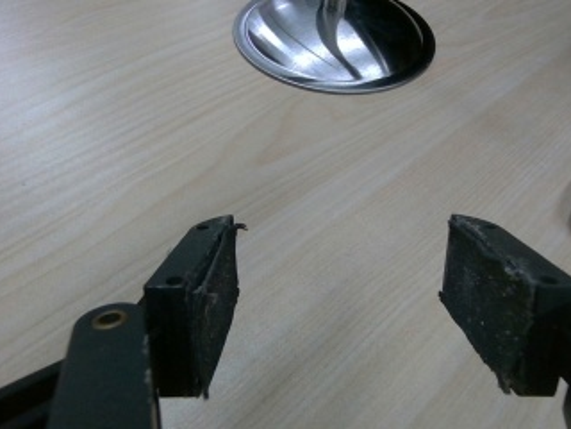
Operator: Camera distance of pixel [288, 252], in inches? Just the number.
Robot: 6.9
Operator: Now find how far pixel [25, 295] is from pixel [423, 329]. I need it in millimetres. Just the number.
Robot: 161
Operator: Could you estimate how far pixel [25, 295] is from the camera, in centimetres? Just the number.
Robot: 16.2
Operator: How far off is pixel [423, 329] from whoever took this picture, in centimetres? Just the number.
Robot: 15.5
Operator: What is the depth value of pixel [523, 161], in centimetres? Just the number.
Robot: 21.3
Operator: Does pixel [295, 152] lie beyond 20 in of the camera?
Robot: no
